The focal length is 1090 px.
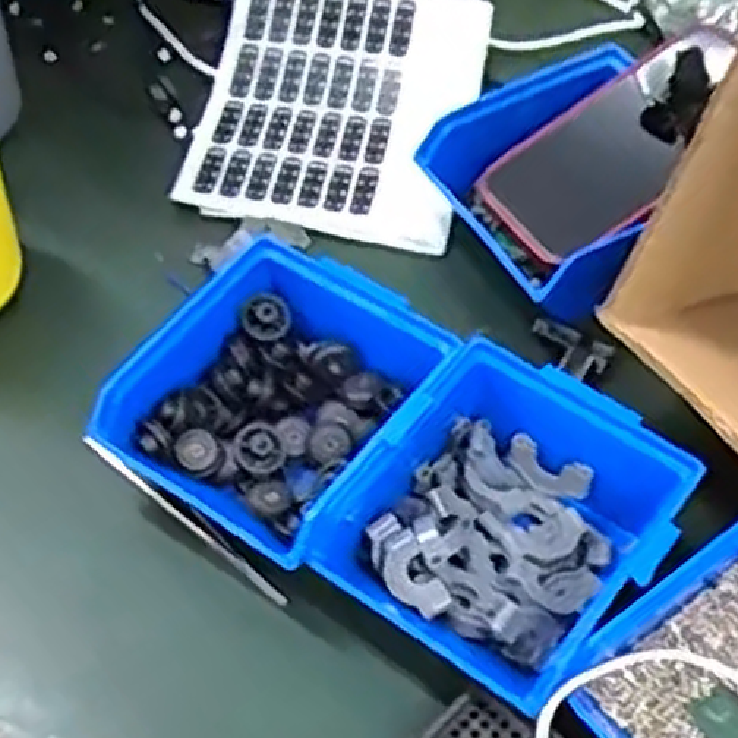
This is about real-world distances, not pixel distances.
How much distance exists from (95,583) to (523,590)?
0.209 m

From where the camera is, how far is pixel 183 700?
1.612ft

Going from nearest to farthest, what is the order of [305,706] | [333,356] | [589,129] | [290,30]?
[305,706], [333,356], [589,129], [290,30]

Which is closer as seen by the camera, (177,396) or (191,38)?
(177,396)

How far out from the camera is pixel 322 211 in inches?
25.31

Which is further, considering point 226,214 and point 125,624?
point 226,214

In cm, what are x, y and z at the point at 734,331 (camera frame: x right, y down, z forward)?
(17.4, -1.6, 54.2)

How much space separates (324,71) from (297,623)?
1.231ft

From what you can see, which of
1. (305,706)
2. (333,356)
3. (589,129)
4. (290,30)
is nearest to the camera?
(305,706)

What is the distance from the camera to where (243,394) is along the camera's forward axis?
53.2cm

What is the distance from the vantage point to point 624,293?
50.7 centimetres

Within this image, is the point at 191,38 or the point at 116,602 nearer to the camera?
the point at 116,602

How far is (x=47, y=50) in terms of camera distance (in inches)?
28.93

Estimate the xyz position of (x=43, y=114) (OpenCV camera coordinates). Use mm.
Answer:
(-210, -161, 715)

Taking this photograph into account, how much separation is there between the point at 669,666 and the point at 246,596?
0.190 m

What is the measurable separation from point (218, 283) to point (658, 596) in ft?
0.804

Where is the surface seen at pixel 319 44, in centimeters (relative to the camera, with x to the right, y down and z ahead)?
(-3.3, -20.0, 71.9)

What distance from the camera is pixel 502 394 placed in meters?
0.512

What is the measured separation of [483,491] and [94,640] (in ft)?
0.665

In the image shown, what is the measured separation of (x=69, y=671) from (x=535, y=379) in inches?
10.38

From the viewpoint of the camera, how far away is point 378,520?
0.495m

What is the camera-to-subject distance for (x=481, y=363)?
0.506 m

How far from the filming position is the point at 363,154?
0.676 metres
